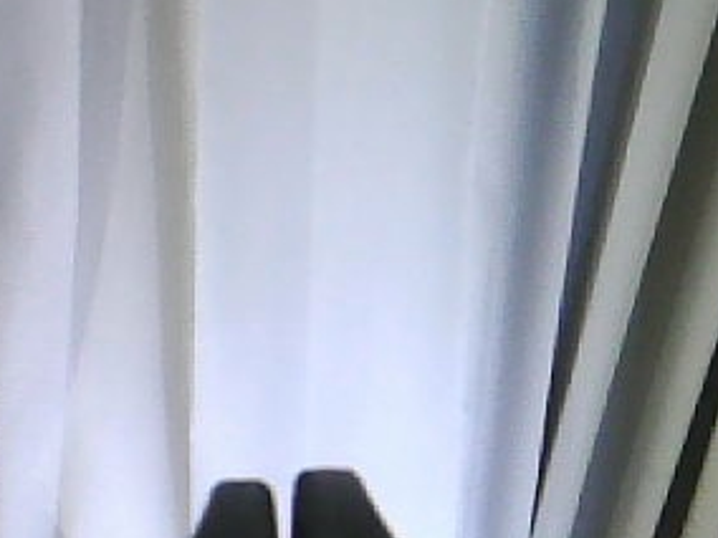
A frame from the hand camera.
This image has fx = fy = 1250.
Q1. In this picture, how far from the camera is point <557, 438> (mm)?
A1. I'd estimate 1181 millimetres.

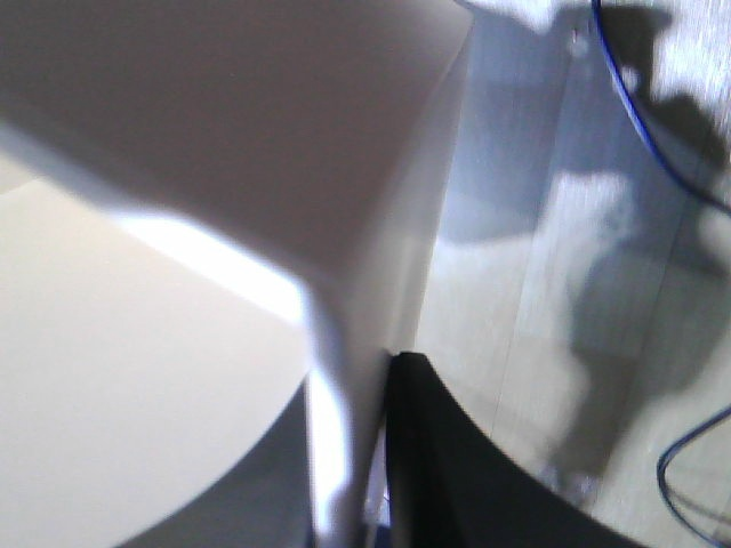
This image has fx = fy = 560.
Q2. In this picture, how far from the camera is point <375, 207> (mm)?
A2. I'd estimate 83 millimetres.

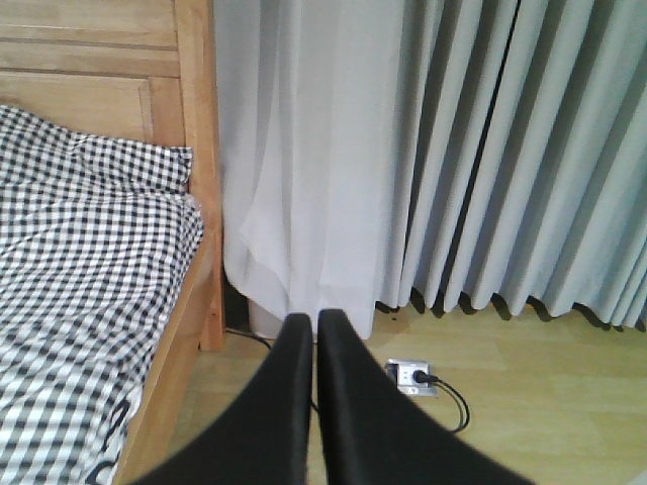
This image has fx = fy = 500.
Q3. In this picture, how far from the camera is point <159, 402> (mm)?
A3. I'd estimate 798 millimetres.

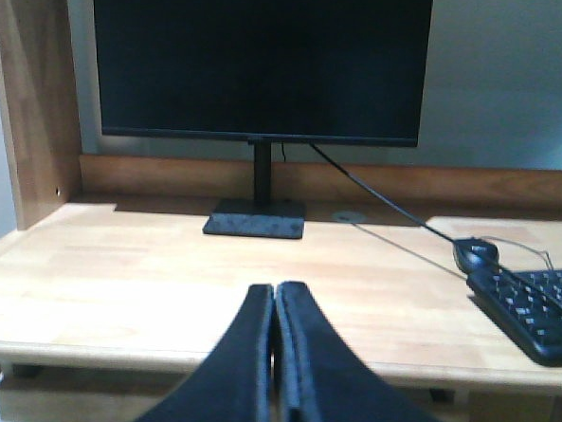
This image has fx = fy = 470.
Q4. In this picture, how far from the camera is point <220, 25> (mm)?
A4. I'd estimate 746 millimetres.

